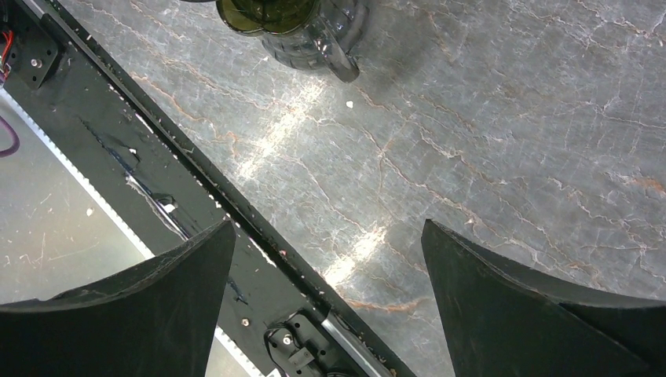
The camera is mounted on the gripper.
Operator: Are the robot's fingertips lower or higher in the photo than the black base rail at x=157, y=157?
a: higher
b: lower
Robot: b
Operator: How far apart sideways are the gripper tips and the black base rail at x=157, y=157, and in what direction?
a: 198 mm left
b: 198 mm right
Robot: a
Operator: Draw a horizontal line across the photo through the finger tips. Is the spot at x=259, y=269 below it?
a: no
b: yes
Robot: b
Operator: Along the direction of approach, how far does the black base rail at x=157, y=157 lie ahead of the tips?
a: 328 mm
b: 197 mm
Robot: b
